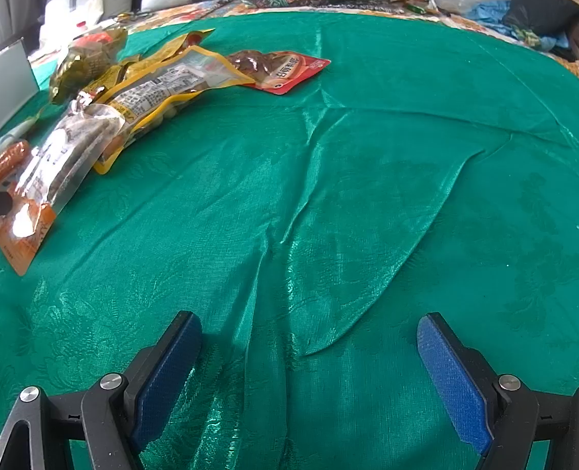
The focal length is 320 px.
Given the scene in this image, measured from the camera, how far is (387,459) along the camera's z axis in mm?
85

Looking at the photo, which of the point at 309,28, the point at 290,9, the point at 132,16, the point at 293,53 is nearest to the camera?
the point at 293,53

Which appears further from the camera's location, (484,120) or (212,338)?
(484,120)

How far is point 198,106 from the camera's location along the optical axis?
0.232 meters

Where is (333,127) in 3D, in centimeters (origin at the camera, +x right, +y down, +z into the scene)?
(2.9, -7.2, 20.2)

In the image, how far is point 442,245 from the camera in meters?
0.139

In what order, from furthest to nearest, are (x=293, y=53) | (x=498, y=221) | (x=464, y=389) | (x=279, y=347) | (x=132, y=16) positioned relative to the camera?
(x=132, y=16)
(x=293, y=53)
(x=498, y=221)
(x=279, y=347)
(x=464, y=389)

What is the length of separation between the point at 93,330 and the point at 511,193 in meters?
0.238

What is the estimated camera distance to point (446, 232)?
14.4 centimetres

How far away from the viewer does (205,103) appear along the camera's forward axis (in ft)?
0.771

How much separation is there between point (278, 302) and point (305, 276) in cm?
1.6

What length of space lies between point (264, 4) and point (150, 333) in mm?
957

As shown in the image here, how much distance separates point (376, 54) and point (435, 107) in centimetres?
12.2

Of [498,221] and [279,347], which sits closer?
[279,347]

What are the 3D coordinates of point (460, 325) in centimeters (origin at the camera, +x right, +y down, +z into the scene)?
(7.1, 3.8, 11.4)

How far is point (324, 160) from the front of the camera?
0.180m

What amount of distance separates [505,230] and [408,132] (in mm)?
94

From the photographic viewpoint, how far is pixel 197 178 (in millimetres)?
177

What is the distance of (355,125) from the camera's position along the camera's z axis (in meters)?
0.203

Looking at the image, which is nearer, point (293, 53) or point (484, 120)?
point (484, 120)

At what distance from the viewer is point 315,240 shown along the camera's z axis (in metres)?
0.145

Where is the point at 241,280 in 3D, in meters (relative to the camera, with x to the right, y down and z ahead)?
(-0.020, 0.019, 0.134)

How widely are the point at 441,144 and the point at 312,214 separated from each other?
10.7 centimetres
